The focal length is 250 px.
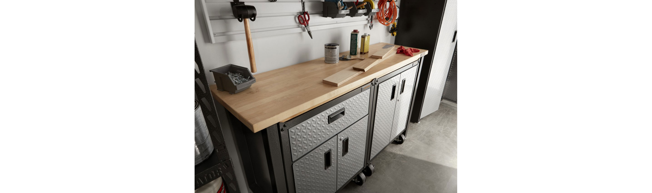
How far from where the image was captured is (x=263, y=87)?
49.8 inches

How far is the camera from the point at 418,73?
2.04 metres

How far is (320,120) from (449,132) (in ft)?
6.63

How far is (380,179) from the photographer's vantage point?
2051 millimetres

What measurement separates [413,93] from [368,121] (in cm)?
68

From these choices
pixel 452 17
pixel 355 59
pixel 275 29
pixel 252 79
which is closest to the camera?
pixel 252 79

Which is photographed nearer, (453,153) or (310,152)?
(310,152)

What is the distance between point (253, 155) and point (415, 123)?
6.75ft

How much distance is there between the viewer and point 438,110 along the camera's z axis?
3189 millimetres

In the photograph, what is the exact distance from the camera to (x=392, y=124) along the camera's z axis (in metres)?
2.04

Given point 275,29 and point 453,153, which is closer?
point 275,29

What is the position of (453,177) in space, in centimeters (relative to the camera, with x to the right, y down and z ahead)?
(106, 67, 208)

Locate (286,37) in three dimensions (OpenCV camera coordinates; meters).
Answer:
(-0.25, -0.37, 1.56)

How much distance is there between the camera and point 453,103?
3340mm

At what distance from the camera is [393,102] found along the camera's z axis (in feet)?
6.04

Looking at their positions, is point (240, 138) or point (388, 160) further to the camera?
point (388, 160)

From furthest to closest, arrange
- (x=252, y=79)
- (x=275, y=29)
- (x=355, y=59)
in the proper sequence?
(x=355, y=59), (x=275, y=29), (x=252, y=79)

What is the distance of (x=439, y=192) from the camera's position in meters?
1.94

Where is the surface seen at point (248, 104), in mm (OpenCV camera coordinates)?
(-340, 33, 1099)

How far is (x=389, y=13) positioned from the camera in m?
2.05

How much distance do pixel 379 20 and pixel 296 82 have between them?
3.49ft

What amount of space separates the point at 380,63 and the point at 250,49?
836 mm

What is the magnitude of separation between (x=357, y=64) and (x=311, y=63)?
1.07 feet
